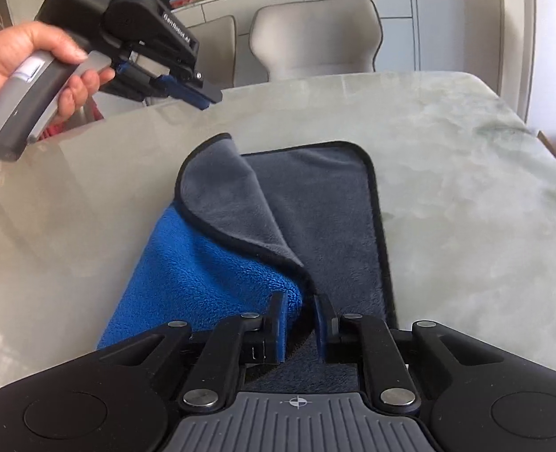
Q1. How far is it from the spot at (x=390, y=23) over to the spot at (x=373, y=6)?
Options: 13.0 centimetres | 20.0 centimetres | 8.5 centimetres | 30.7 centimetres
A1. 20.0 centimetres

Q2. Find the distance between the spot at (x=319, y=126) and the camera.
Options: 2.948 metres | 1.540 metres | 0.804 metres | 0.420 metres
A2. 0.420 metres

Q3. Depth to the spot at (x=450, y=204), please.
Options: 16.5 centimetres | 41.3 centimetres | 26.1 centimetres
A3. 26.1 centimetres

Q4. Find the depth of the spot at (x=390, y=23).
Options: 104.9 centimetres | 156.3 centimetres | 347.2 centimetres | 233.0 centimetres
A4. 104.9 centimetres

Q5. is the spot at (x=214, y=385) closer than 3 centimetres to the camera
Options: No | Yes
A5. No

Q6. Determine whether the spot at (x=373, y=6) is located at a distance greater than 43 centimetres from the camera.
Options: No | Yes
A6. Yes

